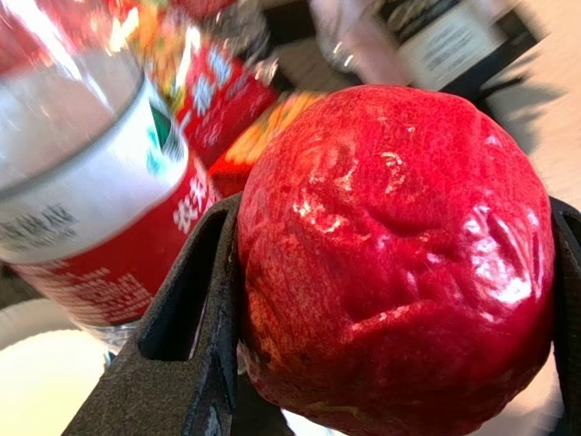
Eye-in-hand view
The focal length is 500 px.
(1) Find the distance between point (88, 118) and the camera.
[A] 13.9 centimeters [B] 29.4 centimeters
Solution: [A]
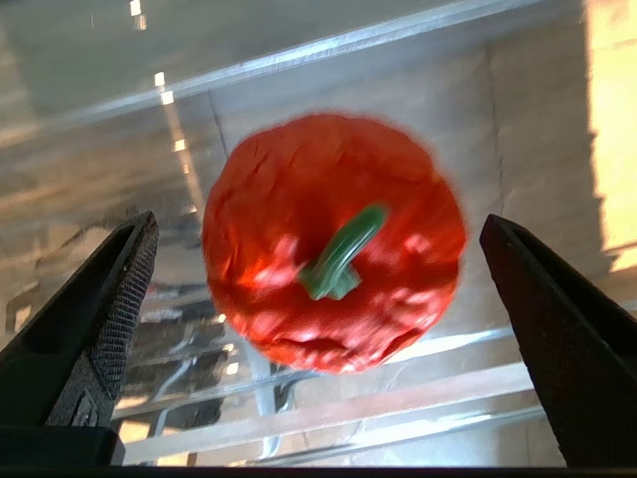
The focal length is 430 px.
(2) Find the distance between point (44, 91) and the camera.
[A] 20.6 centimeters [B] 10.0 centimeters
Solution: [A]
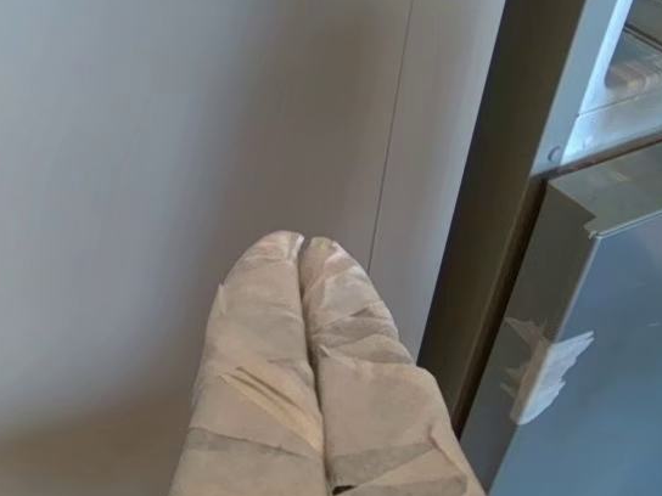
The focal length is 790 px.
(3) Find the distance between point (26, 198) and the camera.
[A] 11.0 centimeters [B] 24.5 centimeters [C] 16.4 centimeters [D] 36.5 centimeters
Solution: [D]
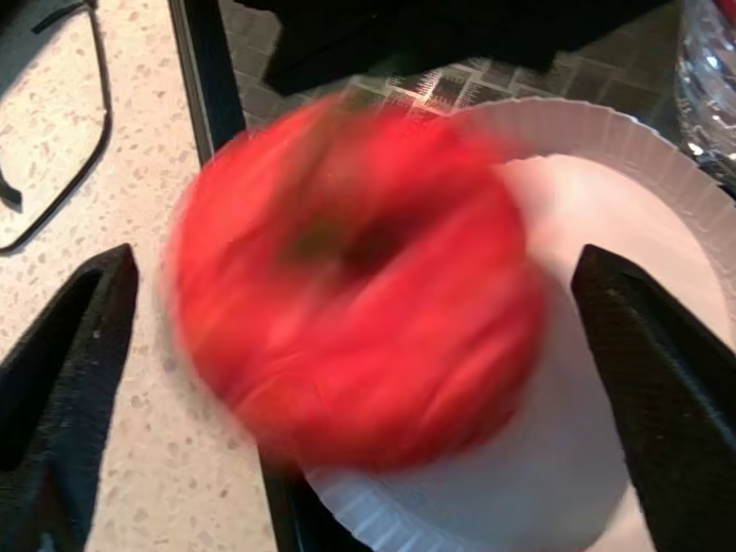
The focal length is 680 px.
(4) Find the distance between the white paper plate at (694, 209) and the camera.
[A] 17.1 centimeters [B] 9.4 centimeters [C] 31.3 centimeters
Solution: [A]
